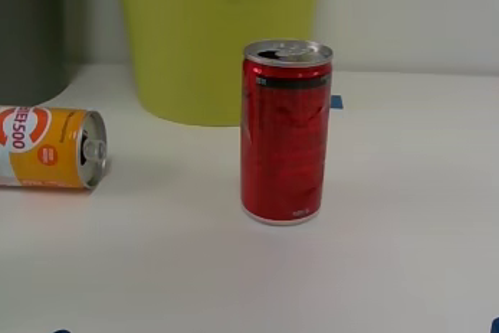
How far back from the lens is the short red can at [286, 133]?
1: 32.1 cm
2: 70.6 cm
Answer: 1
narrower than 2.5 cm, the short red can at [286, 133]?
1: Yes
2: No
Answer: 2
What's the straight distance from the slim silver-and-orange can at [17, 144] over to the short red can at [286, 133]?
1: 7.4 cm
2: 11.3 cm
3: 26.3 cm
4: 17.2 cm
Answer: 4
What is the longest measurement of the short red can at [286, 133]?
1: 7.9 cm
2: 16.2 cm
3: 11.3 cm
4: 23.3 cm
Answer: 3
